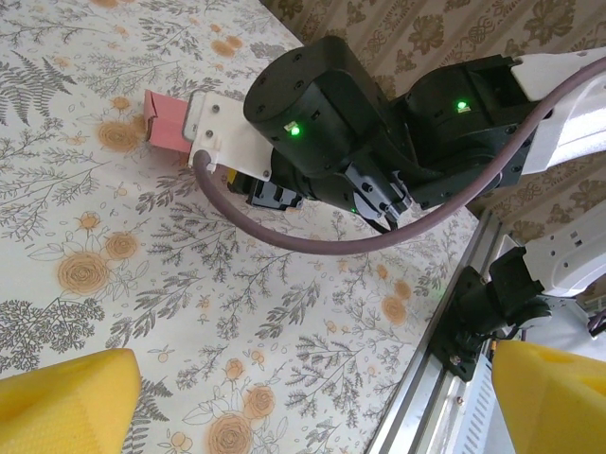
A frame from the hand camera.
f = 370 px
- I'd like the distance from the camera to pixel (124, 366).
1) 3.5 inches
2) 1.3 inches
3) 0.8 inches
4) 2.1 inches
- 1
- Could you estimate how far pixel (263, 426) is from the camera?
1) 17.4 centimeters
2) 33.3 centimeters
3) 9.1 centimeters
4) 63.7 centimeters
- 2
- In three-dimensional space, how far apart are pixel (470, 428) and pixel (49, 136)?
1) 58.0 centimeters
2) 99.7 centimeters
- 1
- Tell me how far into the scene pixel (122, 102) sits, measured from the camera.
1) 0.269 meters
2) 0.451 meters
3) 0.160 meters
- 2
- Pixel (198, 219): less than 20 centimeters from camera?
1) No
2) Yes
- 1
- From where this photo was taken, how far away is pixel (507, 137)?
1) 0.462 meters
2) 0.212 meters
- 2
